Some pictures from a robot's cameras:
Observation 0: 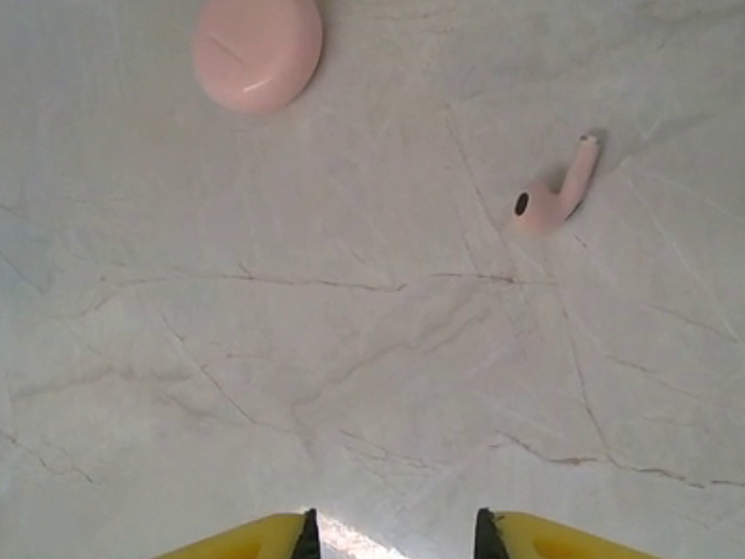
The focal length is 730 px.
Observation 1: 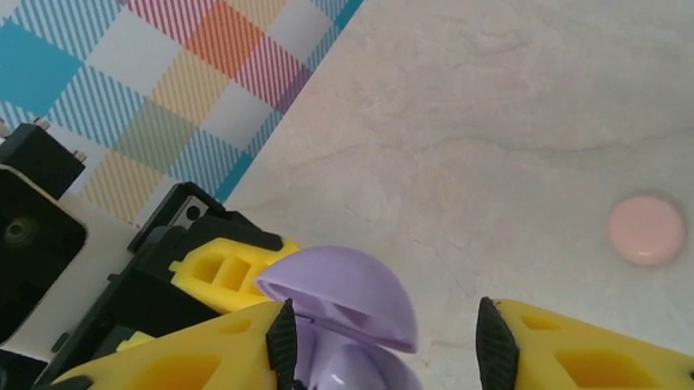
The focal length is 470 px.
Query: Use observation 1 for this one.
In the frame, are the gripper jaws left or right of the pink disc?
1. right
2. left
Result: 2.
